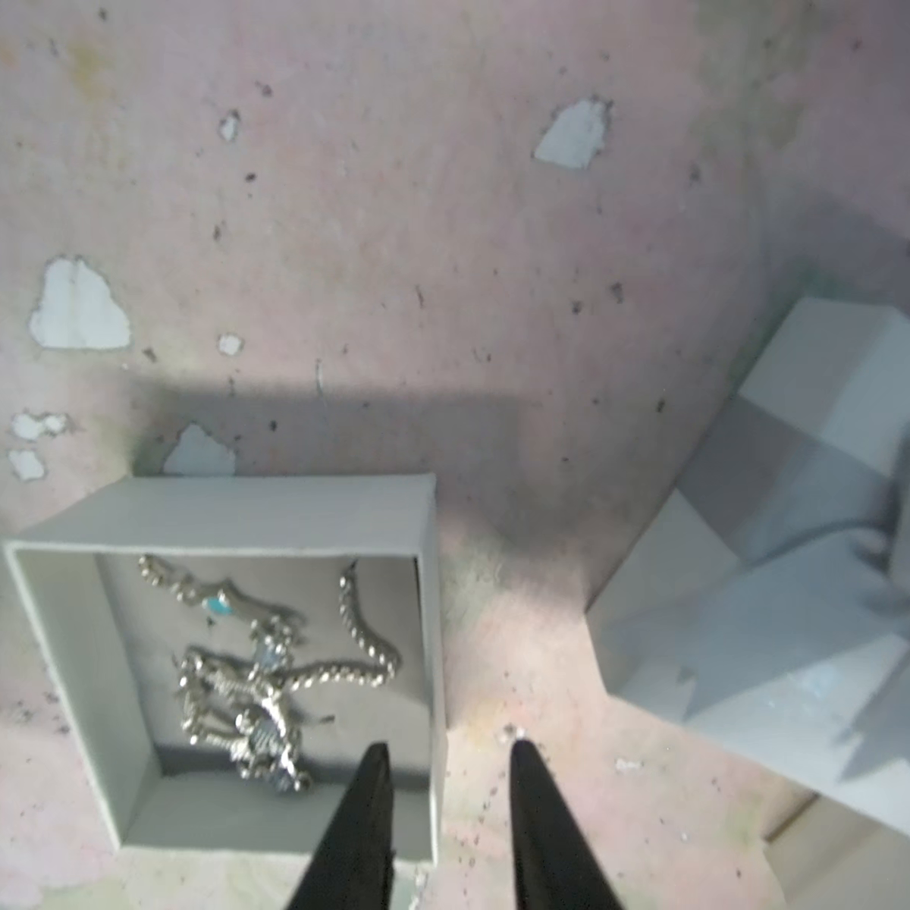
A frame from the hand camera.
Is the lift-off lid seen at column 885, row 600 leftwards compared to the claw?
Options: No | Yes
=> No
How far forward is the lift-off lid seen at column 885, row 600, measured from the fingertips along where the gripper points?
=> 7 millimeters
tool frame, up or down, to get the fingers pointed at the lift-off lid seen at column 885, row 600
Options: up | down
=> up
